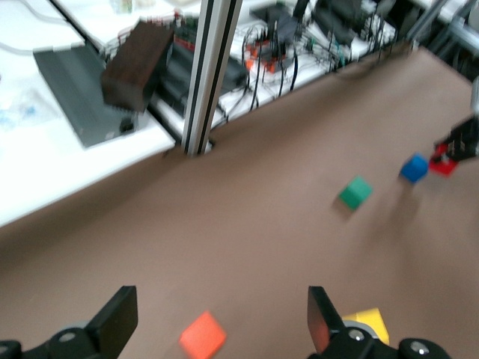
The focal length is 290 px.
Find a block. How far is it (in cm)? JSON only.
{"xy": [415, 168], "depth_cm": 76.9}
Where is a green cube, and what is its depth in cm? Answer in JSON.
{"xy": [358, 190], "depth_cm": 65.8}
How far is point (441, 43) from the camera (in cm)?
168.0
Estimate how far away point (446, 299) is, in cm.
62.4
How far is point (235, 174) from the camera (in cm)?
64.9
